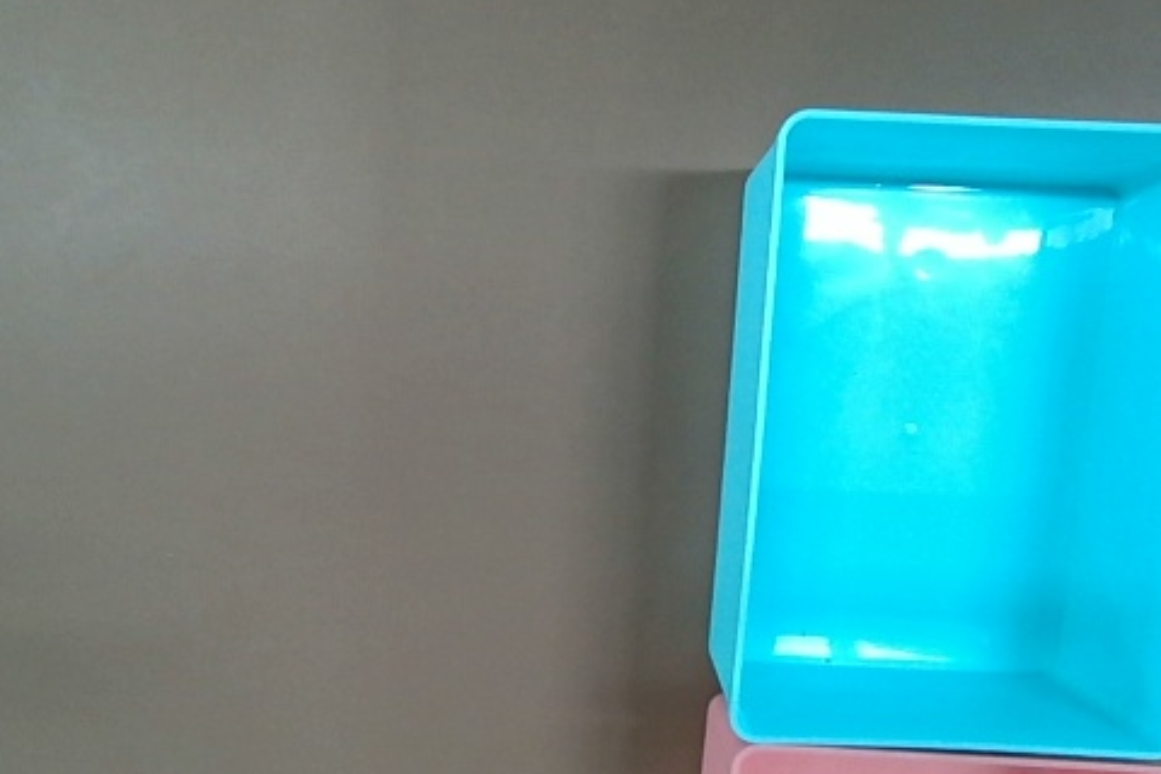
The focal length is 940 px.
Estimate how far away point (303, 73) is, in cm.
54.5
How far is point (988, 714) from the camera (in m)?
0.52
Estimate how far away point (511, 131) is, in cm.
54.8
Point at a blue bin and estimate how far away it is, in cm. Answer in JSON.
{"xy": [995, 318], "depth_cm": 55.9}
